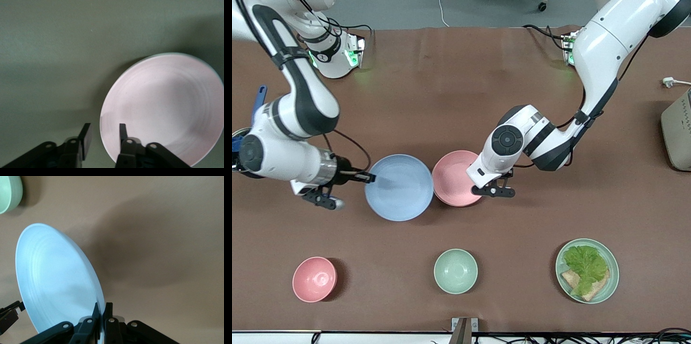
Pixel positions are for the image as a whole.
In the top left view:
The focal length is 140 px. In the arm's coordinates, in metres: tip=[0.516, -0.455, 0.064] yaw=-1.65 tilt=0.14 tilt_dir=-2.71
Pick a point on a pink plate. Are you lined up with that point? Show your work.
Pink plate: pixel (164, 108)
Going straight down, the gripper lands at: (104, 124)
Error right in the image ≈ 0.097 m
Error up in the image ≈ 0.012 m
Image right, in the arm's axes = (cos(yaw), sin(yaw)) = (cos(-1.65), sin(-1.65)) = (-0.079, -0.997)
Image up, in the arm's axes = (-sin(yaw), cos(yaw)) = (0.997, -0.079)
Move = error right · image right + error up · image up = 0.097 · (-0.079, -0.997) + 0.012 · (0.997, -0.079) = (0.004, -0.098) m
Goal = tip + move = (0.516, -0.455) + (0.004, -0.098) = (0.520, -0.553) m
Length of the move = √(0.004² + (-0.098)²) = 0.098 m
Lined up (within 0.02 m)? 0.098 ≥ 0.02, so no
